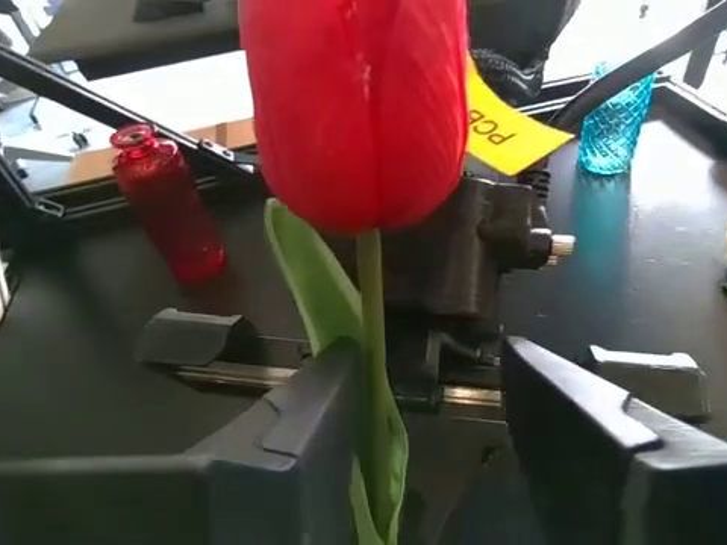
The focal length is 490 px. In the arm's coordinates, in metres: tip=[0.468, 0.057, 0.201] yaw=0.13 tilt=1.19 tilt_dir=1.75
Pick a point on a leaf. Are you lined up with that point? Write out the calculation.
Leaf: at (332, 327)
Where the gripper would land if lowered straight down: (441, 355)
Error right in the image ~ -0.022 m
Error up in the image ~ 0.000 m
Image right, in the arm's axes = (cos(yaw), sin(yaw)) = (cos(0.13), sin(0.13)) = (0.992, 0.130)
Image up, in the arm's axes = (-sin(yaw), cos(yaw)) = (-0.130, 0.992)
Move = error right * image right + error up * image up = -0.022 * (0.992, 0.130) + 0.000 * (-0.130, 0.992) = (-0.022, -0.003) m
Goal = tip + move = (0.468, 0.057) + (-0.022, -0.003) = (0.446, 0.054) m
Length of the move = sqrt((-0.022)**2 + (-0.003)**2) = 0.022 m
Lined up (within 0.02 m)? 0.022 >= 0.02, so no
